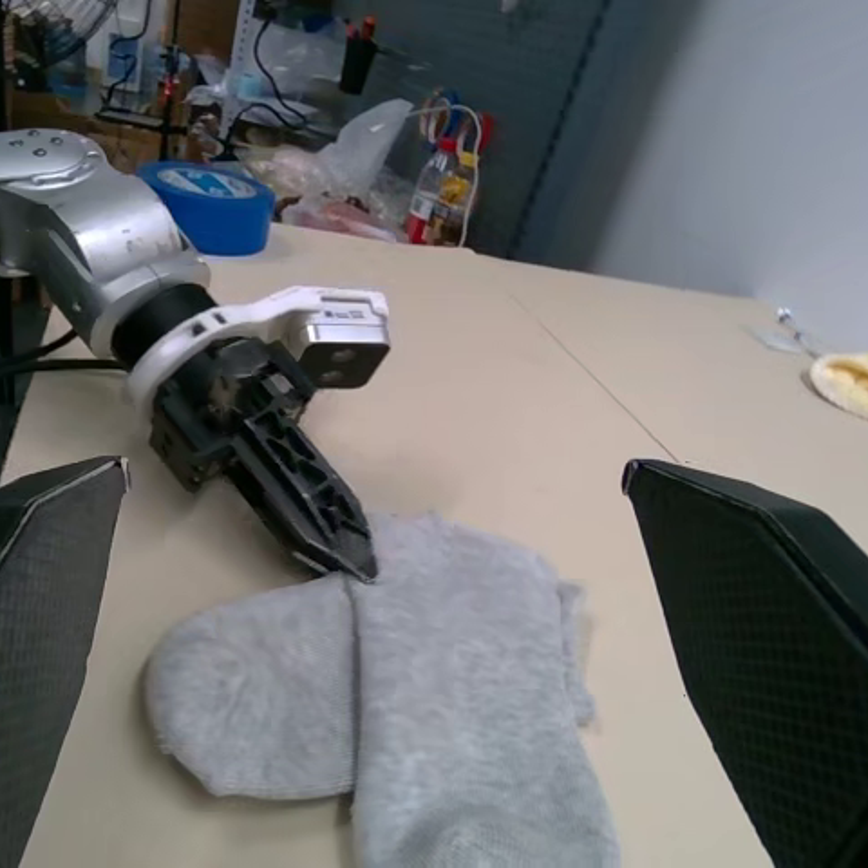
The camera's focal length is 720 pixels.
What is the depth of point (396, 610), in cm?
24.8
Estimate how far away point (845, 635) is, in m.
0.061
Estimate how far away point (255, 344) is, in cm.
28.0
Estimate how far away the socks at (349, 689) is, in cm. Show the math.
True size: about 14.8 cm
Endpoints: (145, 689), (586, 689)
Apparent size = 586 - 145 = 441 px
Depth = focal length * true size / apparent size = 720 * 14.8 / 441 = 24.2 cm
